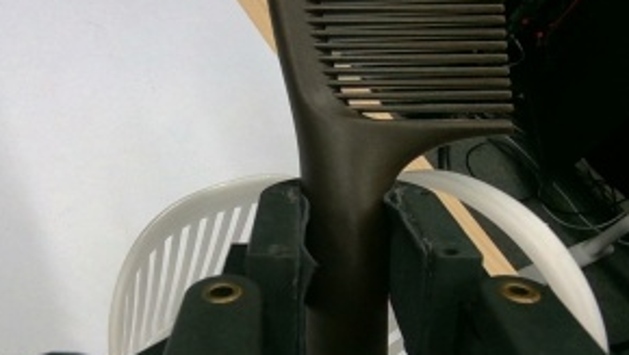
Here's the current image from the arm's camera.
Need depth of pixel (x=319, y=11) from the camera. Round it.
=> Somewhere near 9 centimeters.
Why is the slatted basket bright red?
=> It isn't red; it's white.
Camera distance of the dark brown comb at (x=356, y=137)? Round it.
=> The dark brown comb at (x=356, y=137) sits about 8 centimeters away.
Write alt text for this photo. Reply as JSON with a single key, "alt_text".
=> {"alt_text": "A dark comb held upright between the black jaws of a gripper, with a white slatted basket behind it."}
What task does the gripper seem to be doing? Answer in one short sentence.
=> It seems to be moving a comb into or out of a basket.
